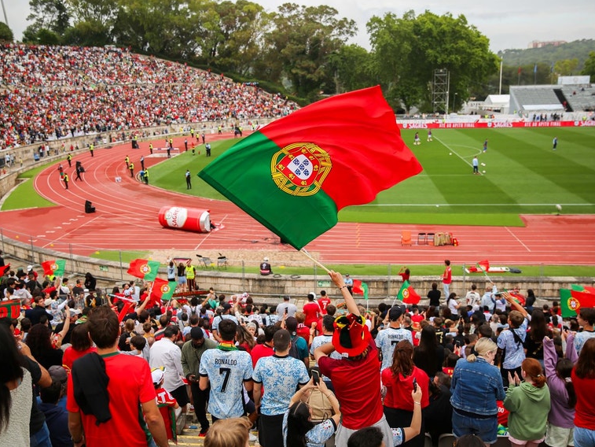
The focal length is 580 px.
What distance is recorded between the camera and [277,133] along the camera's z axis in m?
8.09

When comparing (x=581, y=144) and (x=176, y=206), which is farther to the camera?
(x=581, y=144)

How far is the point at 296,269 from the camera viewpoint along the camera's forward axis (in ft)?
70.4

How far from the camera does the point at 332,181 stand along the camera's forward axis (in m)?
8.30

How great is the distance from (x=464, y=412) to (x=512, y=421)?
23.5 inches

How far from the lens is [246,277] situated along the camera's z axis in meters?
19.9

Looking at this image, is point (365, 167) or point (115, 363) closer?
point (115, 363)

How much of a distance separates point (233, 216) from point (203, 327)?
2086 centimetres

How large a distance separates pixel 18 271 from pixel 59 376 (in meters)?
13.6

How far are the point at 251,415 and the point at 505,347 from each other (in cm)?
387

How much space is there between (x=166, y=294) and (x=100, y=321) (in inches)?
390

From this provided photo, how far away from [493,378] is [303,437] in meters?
2.02

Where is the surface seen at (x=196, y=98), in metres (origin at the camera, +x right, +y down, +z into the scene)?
(-12.88, -15.95, 74.79)

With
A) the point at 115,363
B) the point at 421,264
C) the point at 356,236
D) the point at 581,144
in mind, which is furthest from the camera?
the point at 581,144

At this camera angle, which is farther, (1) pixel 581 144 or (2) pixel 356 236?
(1) pixel 581 144

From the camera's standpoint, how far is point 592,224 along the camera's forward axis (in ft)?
88.8

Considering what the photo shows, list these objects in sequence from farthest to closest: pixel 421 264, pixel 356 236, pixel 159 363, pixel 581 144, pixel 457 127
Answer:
pixel 457 127 > pixel 581 144 > pixel 356 236 > pixel 421 264 > pixel 159 363

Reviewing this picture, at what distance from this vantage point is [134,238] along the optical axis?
88.6ft

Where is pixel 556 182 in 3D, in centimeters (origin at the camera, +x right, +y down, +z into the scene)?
(1575, -247, 3560)

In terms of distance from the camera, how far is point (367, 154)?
860 cm

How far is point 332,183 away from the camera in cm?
830

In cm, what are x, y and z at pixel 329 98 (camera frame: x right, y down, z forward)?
(46, -178, 837)

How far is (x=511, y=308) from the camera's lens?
1497 centimetres
